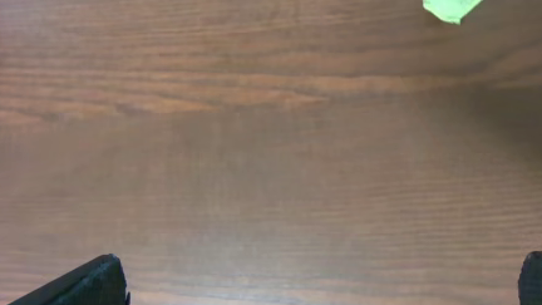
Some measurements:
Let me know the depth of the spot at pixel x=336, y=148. It's roughly 349 mm from the lens.
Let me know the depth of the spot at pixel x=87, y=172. It's roughly 403 mm from the lens.
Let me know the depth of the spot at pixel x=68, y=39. It's roughly 449 mm from the lens.
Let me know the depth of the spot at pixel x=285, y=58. It's roughly 383 mm from the lens.
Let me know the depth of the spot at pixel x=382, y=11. It's roughly 371 mm from the lens.
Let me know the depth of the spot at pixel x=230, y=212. It's roughly 359 mm from the lens.
